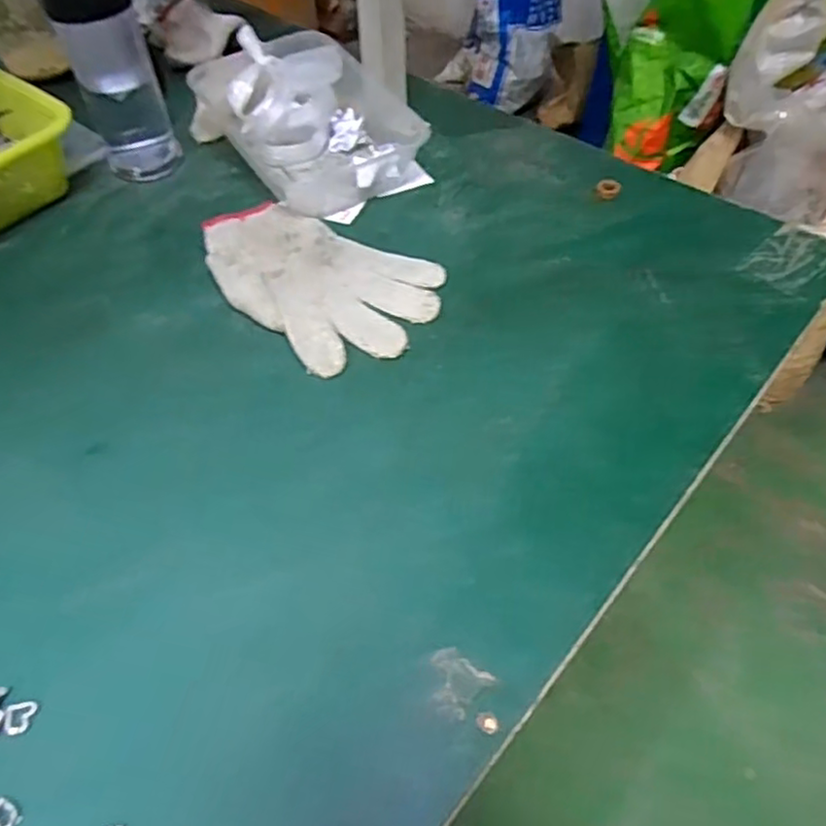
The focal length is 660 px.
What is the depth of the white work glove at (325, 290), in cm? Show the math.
Endpoints: (203, 224), (439, 315)
Physical size ~ 19.8 cm
Apparent size = sqrt((439 - 203)**2 + (315 - 224)**2) = 253 px
Distance from the camera = focal length * physical size / apparent size = 660 * 19.8 / 253 = 51.7 cm
